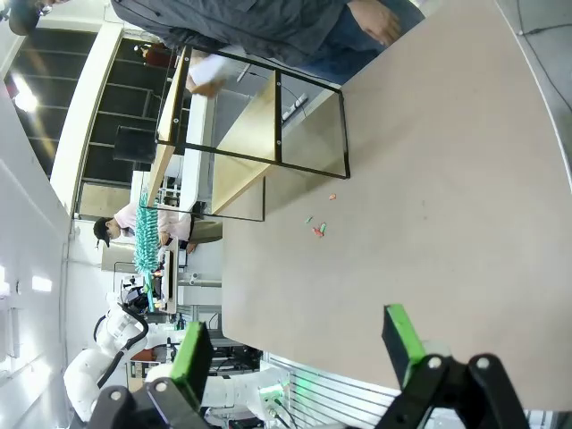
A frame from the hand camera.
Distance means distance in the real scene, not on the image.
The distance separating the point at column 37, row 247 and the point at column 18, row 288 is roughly 0.78 m.
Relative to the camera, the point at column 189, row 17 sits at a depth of 0.63 m.
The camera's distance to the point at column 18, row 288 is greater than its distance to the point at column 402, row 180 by 2.10 m.
